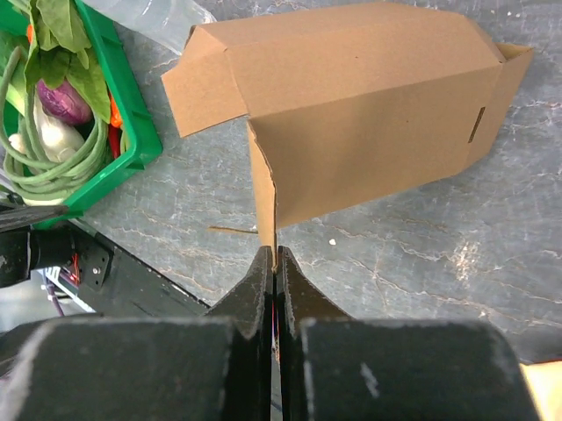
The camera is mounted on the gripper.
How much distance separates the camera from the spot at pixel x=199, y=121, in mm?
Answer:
Around 181 mm.
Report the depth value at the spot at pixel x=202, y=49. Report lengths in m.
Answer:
Around 0.218 m.
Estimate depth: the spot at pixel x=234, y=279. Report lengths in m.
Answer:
Around 0.433 m.
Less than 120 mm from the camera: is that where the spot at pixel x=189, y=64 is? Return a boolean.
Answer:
False
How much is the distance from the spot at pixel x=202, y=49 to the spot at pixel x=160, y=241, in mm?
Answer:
Around 326 mm.
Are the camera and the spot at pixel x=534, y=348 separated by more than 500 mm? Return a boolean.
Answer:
False
